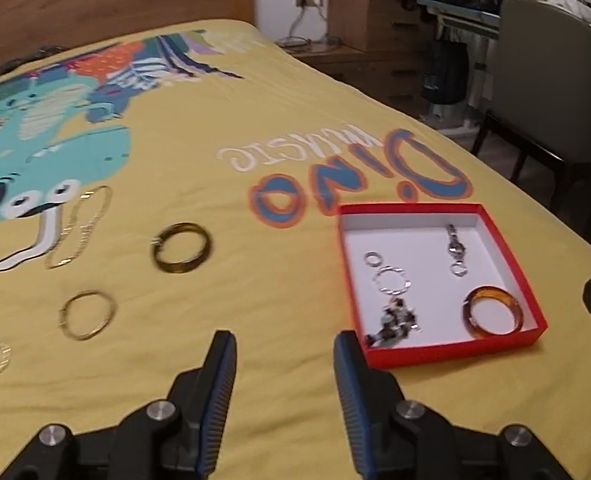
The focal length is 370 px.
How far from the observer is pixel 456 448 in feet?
0.21

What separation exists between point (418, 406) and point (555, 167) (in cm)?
113.3

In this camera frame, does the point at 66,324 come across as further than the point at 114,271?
No

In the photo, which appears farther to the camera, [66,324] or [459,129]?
[459,129]

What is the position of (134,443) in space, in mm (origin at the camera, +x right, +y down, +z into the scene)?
(-33, 43, 63)

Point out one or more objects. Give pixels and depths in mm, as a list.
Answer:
- red box (519, 275): 365 mm

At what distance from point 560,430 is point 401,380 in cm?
17.6

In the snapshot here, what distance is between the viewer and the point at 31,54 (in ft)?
4.02

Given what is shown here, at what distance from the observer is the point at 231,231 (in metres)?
0.46

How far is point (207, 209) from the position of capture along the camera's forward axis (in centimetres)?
48.9

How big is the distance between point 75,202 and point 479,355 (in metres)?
0.59

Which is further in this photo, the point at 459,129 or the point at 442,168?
the point at 459,129

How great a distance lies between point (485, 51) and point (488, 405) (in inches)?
76.80

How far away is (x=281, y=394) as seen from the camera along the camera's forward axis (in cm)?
30.0

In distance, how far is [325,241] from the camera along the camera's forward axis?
1.478ft

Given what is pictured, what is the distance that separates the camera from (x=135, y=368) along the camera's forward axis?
0.32 metres

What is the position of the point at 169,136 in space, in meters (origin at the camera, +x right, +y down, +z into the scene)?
(-0.249, -0.206, 0.683)

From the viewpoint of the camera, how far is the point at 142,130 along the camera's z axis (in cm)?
71.6
